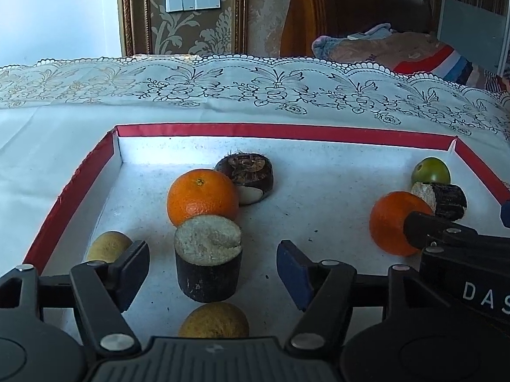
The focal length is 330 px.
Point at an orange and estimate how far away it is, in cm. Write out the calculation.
Location: (202, 197)
Edge pixels: (166, 200), (236, 192)
Span in pixels = √((236 - 166)² + (200 - 192)²) = 70 px
Actual span ≈ 4.1 cm
Depth = focal length · actual span / span in pixels = 330 · 4.1 / 70 = 19.3 cm
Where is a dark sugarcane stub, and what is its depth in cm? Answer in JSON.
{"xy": [208, 262], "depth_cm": 14.0}
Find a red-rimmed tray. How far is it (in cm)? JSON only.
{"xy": [74, 193], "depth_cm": 19.0}
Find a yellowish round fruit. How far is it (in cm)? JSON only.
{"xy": [109, 245], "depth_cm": 16.1}
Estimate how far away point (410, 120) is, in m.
0.348
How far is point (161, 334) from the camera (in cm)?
14.2
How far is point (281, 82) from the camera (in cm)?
43.1
